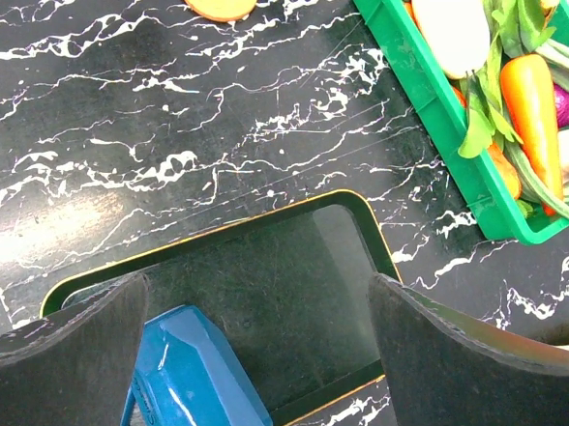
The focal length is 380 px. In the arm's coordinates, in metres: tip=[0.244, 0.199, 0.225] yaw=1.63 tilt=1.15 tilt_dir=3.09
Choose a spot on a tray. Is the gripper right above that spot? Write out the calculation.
Tray: pixel (408, 55)
Going straight down, the gripper lands at: (207, 316)
Gap right in the image: about 0.209 m
Gap up in the image: about 0.286 m
Image right, in the arm's axes = (cos(yaw), sin(yaw)) = (cos(1.63), sin(1.63)) = (-0.059, 0.998)
Image up, in the arm's axes = (-sin(yaw), cos(yaw)) = (-0.998, -0.059)
Move = gap right * image right + gap up * image up = 0.209 * (-0.059, 0.998) + 0.286 * (-0.998, -0.059) = (-0.298, 0.192) m
New position = tip + move = (0.244, 0.199) + (-0.298, 0.192) = (-0.054, 0.391) m
Distance to move = sqrt((-0.298)^2 + 0.192^2) = 0.354 m
Lined up (within 0.02 m)? 0.354 >= 0.02, so no
